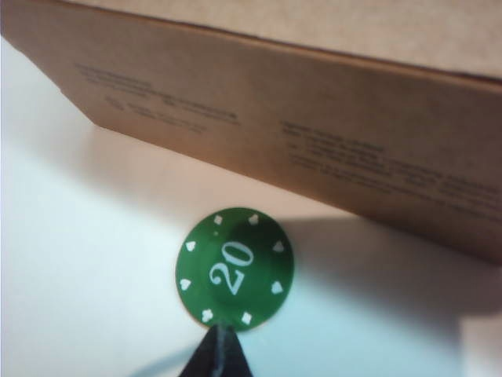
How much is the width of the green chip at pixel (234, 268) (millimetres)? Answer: Around 39 millimetres
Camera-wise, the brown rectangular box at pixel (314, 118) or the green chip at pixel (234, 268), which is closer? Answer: The brown rectangular box
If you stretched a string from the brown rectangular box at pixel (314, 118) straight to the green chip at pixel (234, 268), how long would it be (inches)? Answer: Around 2.3 inches
